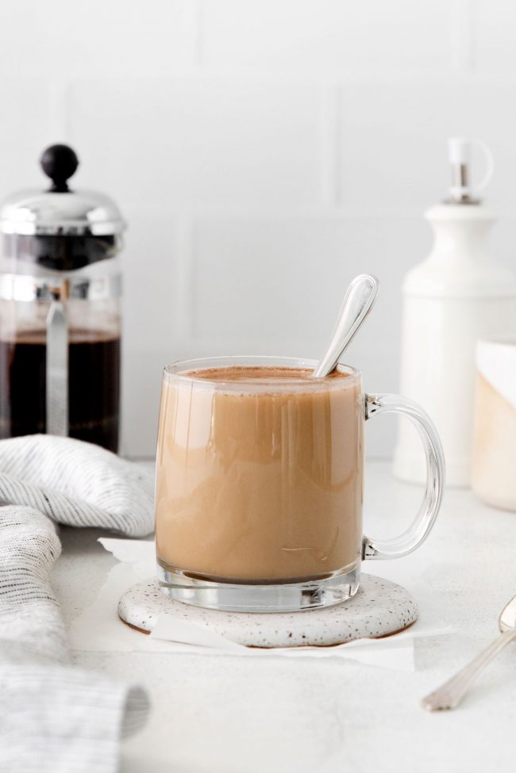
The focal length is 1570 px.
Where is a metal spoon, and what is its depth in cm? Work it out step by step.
Pixel: (475, 667)
Edges: (433, 710), (515, 596)
Size in the image = √((515 - 433)² + (710 - 596)²) = 140 px
Actual size ≈ 5.1 cm
Depth = focal length · actual size / size in the image = 1570 · 5.1 / 140 = 57.2 cm
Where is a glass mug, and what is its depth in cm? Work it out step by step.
Pixel: (272, 483)
Edges: (163, 587), (363, 392)
Size in the image = √((363 - 163)² + (587 - 392)²) = 279 px
Actual size ≈ 11.2 cm
Depth = focal length · actual size / size in the image = 1570 · 11.2 / 279 = 63.0 cm
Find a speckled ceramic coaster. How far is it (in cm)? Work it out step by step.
Pixel: (285, 626)
Edges: (118, 614), (416, 617)
Size in the image = √((416 - 118)² + (617 - 614)²) = 298 px
Actual size ≈ 11.8 cm
Depth = focal length · actual size / size in the image = 1570 · 11.8 / 298 = 62.2 cm
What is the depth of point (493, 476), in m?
0.868
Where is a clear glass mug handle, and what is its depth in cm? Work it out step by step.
Pixel: (432, 477)
Edges: (406, 555), (411, 401)
Size in the image = √((411 - 406)² + (555 - 401)²) = 154 px
Actual size ≈ 6.4 cm
Depth = focal length · actual size / size in the image = 1570 · 6.4 / 154 = 65.2 cm
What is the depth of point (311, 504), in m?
0.624
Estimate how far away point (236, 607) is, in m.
0.627
